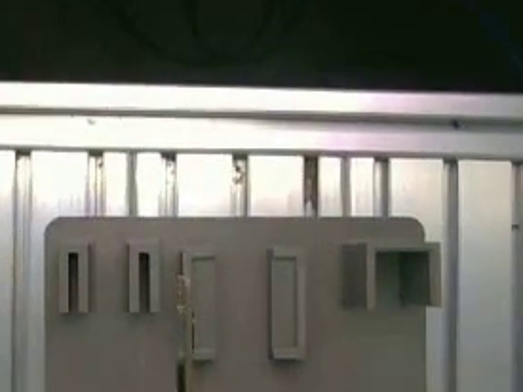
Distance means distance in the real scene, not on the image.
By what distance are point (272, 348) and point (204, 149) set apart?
0.376ft

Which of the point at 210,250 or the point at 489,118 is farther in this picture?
the point at 489,118

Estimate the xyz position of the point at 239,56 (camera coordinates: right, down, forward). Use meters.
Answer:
(-0.041, -0.232, 1.279)

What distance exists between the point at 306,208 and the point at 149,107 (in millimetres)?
104

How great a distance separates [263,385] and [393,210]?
0.399 feet

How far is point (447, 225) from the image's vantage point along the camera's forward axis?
17.53 inches

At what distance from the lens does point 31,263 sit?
39.5 cm

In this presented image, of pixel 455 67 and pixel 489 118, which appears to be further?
pixel 455 67

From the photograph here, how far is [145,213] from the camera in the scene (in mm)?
410

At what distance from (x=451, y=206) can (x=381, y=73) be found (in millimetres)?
910

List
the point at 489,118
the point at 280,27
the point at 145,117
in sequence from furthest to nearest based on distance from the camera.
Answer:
the point at 280,27 > the point at 489,118 > the point at 145,117

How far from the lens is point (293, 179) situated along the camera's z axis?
428mm

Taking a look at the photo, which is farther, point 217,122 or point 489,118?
point 489,118

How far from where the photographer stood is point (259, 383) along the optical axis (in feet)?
1.334

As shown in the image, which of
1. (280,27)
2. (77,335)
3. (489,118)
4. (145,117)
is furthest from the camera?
(280,27)

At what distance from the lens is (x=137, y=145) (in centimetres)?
41.3

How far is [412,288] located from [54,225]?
19.3 centimetres

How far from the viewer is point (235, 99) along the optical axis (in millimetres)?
425

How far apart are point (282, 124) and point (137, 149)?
0.082 meters

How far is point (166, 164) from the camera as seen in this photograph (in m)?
0.419

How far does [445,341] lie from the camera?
0.439 m

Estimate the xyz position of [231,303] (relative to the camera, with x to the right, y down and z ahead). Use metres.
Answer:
(-0.017, 0.058, 0.406)

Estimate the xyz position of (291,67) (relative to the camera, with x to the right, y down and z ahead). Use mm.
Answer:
(47, -213, 1296)
